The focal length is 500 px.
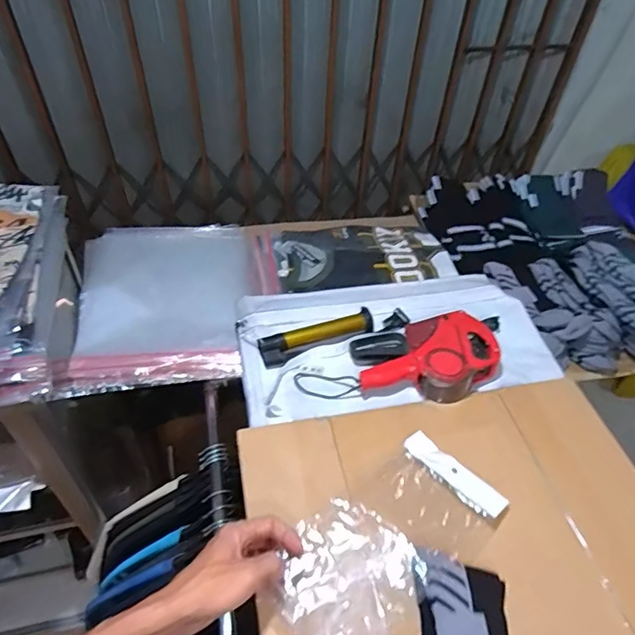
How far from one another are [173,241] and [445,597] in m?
0.869

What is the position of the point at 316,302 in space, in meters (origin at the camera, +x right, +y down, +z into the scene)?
(-0.002, -0.026, 0.841)

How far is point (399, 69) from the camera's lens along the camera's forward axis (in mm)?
1792

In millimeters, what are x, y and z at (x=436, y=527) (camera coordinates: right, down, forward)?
(133, 234, 552)

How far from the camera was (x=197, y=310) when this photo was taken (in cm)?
93.8

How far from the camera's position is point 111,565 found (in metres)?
0.838

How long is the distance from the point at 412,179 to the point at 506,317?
1376 mm

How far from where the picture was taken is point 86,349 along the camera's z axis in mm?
847

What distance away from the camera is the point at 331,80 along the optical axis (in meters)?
1.831

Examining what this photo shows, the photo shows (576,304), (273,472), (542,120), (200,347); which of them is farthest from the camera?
(542,120)

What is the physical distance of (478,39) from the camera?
1729 mm

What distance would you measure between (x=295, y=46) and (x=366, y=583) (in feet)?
5.753

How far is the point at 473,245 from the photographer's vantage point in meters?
1.108

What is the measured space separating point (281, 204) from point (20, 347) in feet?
5.141

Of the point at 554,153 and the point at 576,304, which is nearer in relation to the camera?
the point at 576,304

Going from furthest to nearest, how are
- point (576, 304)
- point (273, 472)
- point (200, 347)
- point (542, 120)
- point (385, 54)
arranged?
point (542, 120) → point (385, 54) → point (576, 304) → point (200, 347) → point (273, 472)

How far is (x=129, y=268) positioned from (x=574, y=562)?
2.969ft

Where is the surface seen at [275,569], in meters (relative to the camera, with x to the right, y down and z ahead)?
(-0.040, 0.243, 0.477)

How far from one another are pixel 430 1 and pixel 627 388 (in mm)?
1386

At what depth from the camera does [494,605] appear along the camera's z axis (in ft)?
1.696

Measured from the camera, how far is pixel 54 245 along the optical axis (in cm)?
84.2

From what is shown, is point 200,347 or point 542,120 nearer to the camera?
point 200,347

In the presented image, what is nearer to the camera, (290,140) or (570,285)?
(570,285)
